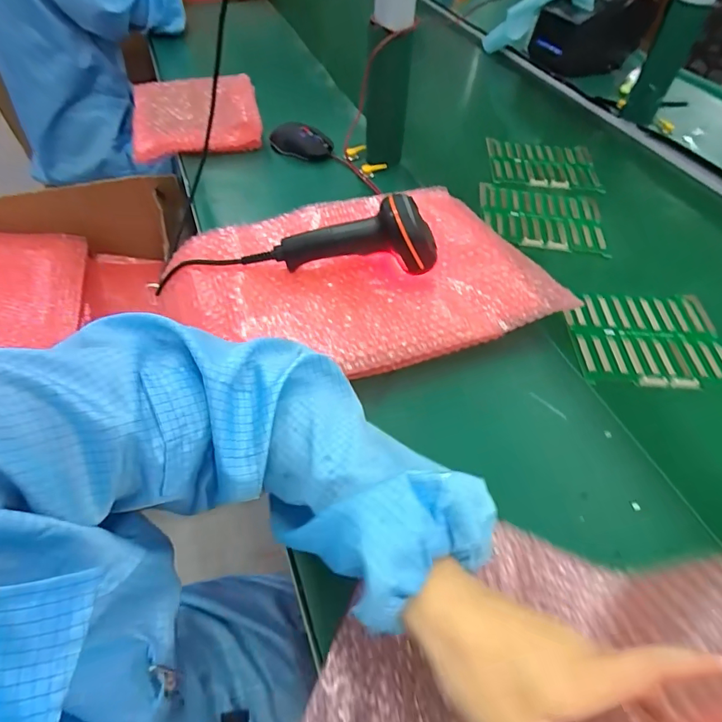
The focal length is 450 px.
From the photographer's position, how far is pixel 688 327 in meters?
0.568

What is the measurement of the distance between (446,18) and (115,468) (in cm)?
190.5

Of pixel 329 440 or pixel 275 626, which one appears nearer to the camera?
pixel 329 440

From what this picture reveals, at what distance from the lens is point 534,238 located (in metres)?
0.655

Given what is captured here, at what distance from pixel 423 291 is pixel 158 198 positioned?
0.805m

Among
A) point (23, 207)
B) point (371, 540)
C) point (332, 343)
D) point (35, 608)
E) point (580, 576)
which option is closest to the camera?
point (35, 608)

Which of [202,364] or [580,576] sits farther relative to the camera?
[580,576]

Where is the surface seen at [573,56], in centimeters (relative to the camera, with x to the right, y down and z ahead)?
(51.6, -74.0, 108.2)

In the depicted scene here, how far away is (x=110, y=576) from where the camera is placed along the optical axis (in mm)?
223

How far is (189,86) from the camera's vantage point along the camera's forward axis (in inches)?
32.34

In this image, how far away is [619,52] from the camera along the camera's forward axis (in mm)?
1090

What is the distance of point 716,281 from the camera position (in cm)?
61.1

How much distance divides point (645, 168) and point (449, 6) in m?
1.144

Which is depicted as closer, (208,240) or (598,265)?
(208,240)

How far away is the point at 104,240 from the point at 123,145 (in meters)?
0.251

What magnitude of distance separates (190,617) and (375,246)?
17.31 inches

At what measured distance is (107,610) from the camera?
0.228 metres

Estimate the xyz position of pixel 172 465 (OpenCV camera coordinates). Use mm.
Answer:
(-108, 60, 256)

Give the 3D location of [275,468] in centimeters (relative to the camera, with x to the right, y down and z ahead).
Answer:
(-5.6, 7.1, 29.2)

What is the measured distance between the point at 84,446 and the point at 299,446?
4.63 inches

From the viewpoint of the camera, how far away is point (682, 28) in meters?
0.793

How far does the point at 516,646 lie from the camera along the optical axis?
217 millimetres

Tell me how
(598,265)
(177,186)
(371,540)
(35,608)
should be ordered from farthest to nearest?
(177,186) → (598,265) → (371,540) → (35,608)
